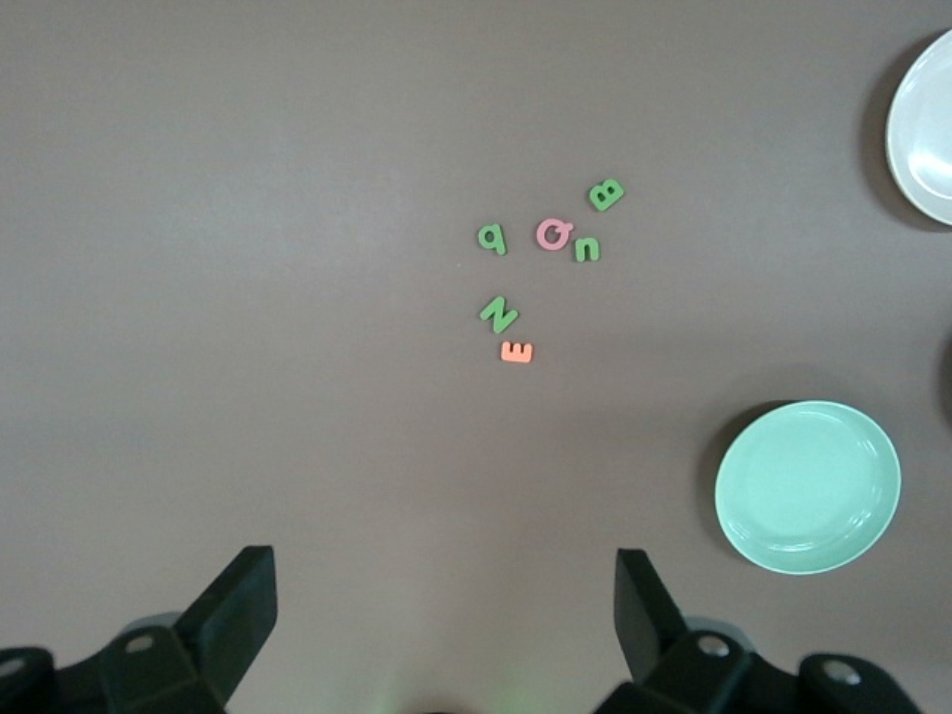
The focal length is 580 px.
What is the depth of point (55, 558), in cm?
68.3
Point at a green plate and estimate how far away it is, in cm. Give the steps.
Location: (808, 476)
Opposite edges: (716, 487), (899, 487)
Size in the image = 899 - 716 = 183 px
Physical size: about 19.7 cm
Distance = focal length * physical size / size in the image = 580 * 19.7 / 183 = 62.4 cm
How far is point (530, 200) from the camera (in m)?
0.603
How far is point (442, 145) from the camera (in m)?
0.596
